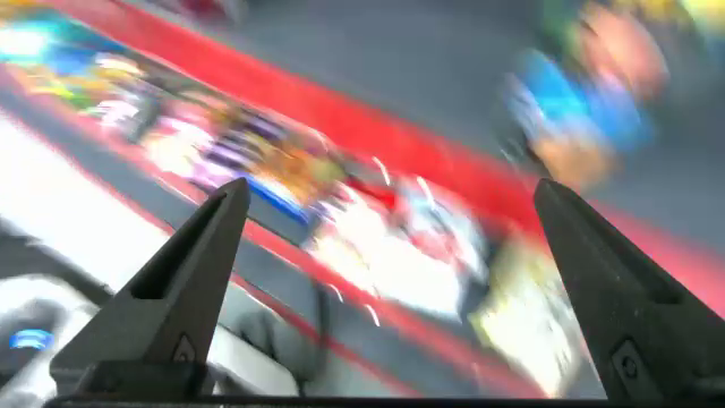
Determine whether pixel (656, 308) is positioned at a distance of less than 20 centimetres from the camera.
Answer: Yes
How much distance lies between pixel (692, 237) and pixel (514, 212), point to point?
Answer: 9.7 centimetres
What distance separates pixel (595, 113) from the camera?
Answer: 18.5 centimetres
